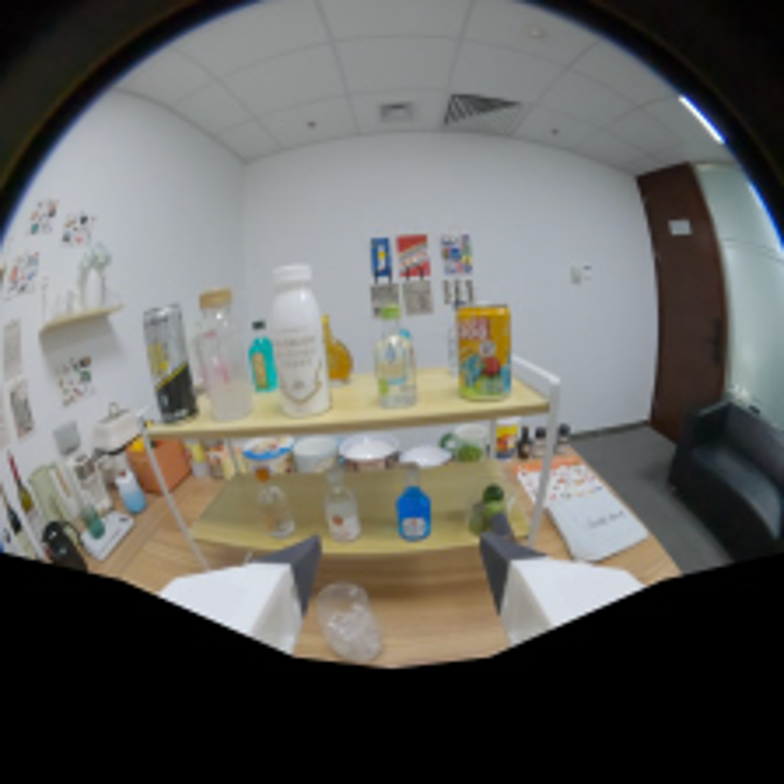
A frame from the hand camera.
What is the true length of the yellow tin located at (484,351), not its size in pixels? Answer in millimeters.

86 millimeters

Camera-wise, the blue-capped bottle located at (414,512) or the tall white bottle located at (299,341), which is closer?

The tall white bottle

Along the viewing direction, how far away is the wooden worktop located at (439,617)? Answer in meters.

0.361 meters

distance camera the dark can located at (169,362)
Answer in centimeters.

28.2 centimeters

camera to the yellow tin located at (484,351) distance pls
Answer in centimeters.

27.4 centimeters

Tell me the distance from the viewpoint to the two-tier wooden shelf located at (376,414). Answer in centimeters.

28.8 centimeters

